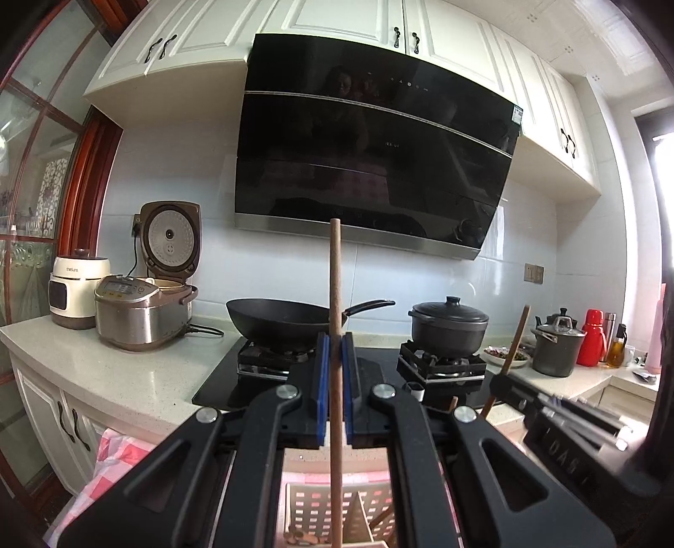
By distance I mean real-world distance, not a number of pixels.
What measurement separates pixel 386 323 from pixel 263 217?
0.595 meters

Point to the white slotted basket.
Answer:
(324, 512)

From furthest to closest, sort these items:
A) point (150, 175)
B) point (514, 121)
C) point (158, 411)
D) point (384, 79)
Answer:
point (150, 175) → point (514, 121) → point (384, 79) → point (158, 411)

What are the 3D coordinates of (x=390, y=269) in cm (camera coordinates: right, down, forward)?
(20.8, -3.1, 97.6)

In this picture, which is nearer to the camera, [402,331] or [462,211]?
[462,211]

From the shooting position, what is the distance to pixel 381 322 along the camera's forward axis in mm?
984

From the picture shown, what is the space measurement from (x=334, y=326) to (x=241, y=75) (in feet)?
2.715

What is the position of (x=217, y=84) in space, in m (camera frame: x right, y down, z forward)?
(-0.383, -0.626, 0.607)

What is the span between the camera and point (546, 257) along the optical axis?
110.3cm

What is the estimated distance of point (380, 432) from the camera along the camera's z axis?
6.7cm

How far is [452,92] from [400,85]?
171 millimetres

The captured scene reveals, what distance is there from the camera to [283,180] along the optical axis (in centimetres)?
73.4

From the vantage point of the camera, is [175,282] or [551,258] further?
[551,258]

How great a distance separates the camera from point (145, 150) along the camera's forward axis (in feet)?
2.646

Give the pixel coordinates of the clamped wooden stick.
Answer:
(335, 320)

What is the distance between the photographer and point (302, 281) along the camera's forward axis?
3.062 feet

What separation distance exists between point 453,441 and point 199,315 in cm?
99.9

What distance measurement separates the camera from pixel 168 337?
23.91 inches

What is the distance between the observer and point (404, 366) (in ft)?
2.419
